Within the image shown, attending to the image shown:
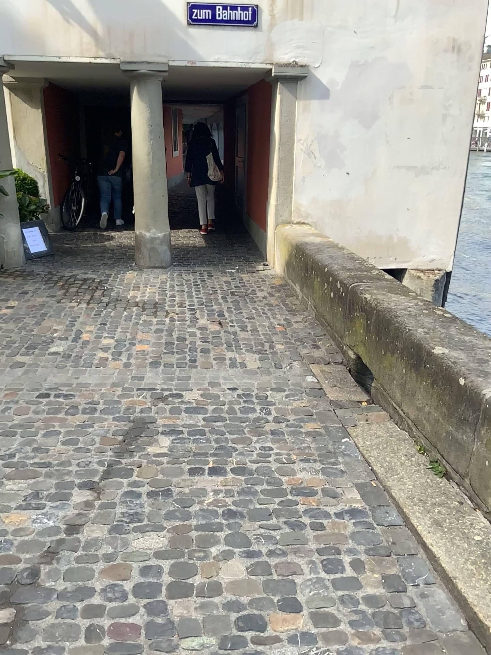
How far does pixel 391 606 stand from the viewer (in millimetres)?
1958

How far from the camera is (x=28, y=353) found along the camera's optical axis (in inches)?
160

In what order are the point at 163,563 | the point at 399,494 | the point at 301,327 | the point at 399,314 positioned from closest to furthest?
the point at 163,563
the point at 399,494
the point at 399,314
the point at 301,327

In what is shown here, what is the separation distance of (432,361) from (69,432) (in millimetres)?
1966

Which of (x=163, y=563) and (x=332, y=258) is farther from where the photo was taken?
(x=332, y=258)

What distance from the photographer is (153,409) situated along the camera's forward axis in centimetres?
330

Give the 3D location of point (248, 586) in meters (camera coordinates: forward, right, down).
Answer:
(2.01, 0.01, 0.98)

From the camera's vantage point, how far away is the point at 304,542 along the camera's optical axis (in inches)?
89.3

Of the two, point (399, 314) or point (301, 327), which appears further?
point (301, 327)

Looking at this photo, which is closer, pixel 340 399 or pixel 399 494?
pixel 399 494

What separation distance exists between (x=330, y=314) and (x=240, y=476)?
2.21m

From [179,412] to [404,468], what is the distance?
1.32 m

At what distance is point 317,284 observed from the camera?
4.84 meters

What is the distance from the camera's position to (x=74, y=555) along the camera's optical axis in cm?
211

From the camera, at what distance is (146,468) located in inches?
107

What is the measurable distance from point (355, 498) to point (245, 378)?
4.60 feet

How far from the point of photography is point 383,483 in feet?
8.70

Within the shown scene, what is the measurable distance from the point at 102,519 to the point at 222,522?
20.1 inches

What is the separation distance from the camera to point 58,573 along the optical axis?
2.03 metres

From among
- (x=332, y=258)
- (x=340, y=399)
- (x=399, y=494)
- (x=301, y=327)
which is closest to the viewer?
(x=399, y=494)

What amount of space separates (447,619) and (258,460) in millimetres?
1179

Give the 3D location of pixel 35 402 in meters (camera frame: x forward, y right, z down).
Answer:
(3.32, -1.27, 0.50)

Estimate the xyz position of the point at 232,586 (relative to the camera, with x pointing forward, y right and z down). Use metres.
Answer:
(2.01, -0.04, 0.98)
